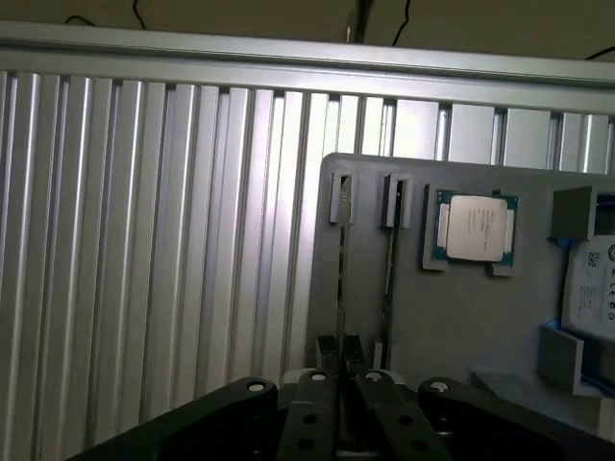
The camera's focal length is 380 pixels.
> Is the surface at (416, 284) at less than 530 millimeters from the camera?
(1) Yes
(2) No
(1)
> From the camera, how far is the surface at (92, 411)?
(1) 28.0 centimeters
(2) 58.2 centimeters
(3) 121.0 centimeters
(1)
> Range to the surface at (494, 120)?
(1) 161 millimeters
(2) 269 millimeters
(2)
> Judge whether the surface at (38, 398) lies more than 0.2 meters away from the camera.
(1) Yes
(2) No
(1)
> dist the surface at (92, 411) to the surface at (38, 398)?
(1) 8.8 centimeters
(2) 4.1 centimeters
(2)
